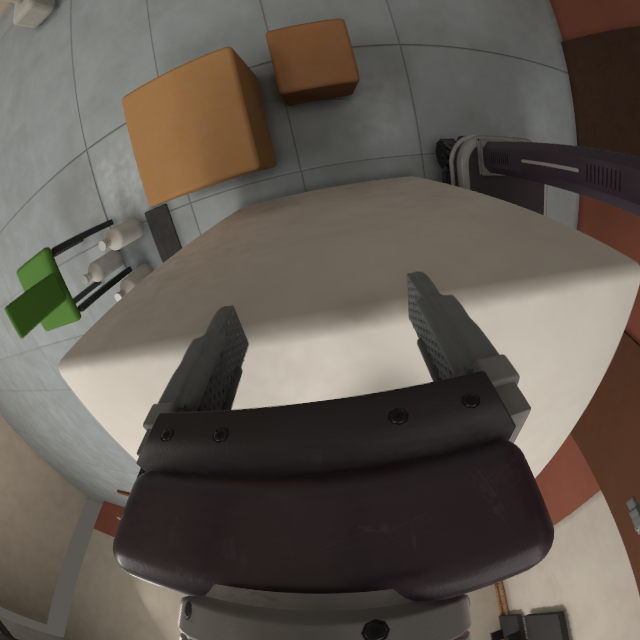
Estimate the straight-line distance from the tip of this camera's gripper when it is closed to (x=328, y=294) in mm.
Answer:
73

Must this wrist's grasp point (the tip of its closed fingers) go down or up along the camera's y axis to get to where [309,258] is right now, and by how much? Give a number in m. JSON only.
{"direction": "up", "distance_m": 0.064}

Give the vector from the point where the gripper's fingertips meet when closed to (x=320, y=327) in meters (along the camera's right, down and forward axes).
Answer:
(-0.001, 0.010, 0.046)

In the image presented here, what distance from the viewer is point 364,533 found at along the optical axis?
0.04 meters

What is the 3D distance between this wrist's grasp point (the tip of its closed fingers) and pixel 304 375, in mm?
84

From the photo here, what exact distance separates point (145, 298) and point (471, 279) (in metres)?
0.39

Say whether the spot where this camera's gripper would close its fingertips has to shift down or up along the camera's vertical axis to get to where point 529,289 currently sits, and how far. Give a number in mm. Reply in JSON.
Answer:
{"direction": "up", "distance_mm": 19}

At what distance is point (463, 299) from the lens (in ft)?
0.62

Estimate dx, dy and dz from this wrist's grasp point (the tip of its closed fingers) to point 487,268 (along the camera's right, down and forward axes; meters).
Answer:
(0.144, -0.040, 0.057)

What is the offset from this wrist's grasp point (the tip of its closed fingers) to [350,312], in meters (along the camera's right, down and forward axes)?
(0.020, 0.000, 0.045)

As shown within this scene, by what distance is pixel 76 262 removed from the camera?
1.13 m

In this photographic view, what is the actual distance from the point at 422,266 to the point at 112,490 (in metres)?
5.36

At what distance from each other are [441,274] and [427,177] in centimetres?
97.6

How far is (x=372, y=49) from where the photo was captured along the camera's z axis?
2.257 feet

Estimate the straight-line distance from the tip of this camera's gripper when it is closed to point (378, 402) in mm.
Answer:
94

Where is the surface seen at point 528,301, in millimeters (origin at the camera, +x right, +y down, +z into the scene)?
(168, -15, 182)

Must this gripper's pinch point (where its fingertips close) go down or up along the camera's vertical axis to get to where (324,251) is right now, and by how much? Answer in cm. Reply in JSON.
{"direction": "up", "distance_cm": 7.5}

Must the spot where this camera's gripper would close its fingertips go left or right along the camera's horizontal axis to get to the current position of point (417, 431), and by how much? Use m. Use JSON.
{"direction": "right", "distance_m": 0.019}

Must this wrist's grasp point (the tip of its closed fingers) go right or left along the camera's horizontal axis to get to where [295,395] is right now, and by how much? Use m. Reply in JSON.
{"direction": "left", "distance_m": 0.022}

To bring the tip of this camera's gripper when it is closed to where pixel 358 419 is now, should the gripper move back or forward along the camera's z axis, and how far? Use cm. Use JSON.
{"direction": "back", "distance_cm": 9.3}
